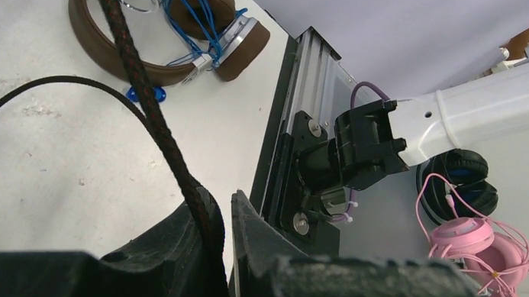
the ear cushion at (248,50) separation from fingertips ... 28 centimetres.
